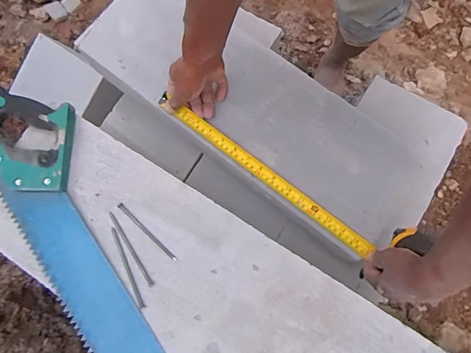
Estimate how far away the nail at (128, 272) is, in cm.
45.4
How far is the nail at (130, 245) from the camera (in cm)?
45.7
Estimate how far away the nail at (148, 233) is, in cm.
46.2
